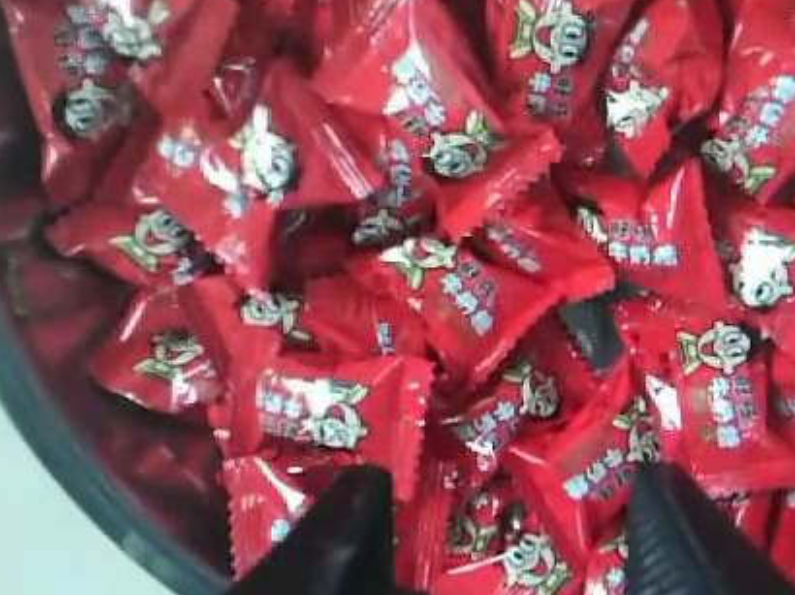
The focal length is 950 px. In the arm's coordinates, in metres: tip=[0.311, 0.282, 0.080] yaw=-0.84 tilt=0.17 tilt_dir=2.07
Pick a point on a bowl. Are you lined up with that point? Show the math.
Bowl: pixel (30, 309)
Where the gripper would land: (580, 297)
Error right in the picture ~ -0.107 m
Error up in the picture ~ -0.001 m
Picture right, in the arm's axes = (cos(yaw), sin(yaw)) = (cos(-0.84), sin(-0.84)) = (0.667, -0.745)
Picture up, in the arm's axes = (-sin(yaw), cos(yaw)) = (0.745, 0.667)
Move = error right * picture right + error up * picture up = -0.107 * (0.667, -0.745) + (-0.001) * (0.745, 0.667) = (-0.072, 0.079) m
New position = tip + move = (0.311, 0.282) + (-0.072, 0.079) = (0.239, 0.361) m
Distance to move = sqrt((-0.072)**2 + 0.079**2) = 0.107 m
Lined up (within 0.02 m)? 0.107 >= 0.02, so no
